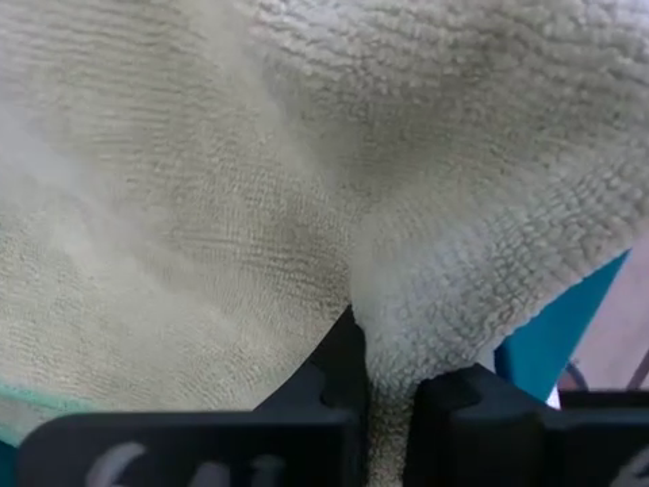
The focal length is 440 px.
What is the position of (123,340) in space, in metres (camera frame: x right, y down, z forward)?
(-0.064, 0.031, 0.139)

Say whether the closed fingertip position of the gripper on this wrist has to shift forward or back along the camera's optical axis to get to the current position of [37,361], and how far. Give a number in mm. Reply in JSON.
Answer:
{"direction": "forward", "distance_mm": 32}

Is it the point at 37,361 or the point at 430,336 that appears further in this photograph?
the point at 37,361

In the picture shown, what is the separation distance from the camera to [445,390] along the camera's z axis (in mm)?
64

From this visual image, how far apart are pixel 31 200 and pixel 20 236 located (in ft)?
0.04

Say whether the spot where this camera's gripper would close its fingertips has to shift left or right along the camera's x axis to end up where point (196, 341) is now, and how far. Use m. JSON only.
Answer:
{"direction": "left", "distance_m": 0.052}

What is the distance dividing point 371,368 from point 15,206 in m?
0.12

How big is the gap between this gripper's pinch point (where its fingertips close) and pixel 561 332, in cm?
8.2

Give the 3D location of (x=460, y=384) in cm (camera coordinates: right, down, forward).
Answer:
(2.0, 2.1, 6.5)

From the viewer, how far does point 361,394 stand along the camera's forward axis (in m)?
0.06

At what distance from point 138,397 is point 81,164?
0.244ft

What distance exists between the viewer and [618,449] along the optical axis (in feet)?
0.12

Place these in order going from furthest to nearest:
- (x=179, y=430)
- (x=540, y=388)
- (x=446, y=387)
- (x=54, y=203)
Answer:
(x=540, y=388)
(x=54, y=203)
(x=446, y=387)
(x=179, y=430)

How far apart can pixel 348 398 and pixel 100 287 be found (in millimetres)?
106

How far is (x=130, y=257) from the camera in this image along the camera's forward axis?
13.7cm

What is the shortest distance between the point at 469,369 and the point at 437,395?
0.034ft

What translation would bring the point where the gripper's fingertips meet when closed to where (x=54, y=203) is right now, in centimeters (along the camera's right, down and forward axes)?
(-9.4, -3.2, 2.4)

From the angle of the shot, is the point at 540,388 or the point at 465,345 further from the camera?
the point at 540,388

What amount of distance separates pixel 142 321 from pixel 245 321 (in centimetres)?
3.4

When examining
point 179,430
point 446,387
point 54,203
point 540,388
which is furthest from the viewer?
point 540,388

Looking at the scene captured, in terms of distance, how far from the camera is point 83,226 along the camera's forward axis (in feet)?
0.44

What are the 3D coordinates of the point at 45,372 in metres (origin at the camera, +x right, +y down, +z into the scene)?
(-0.090, 0.042, 0.141)

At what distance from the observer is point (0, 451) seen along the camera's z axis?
14.9 centimetres

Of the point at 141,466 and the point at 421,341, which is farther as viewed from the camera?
the point at 421,341

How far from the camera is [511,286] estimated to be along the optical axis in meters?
0.08

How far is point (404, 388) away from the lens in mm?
75

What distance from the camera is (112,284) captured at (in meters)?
0.14
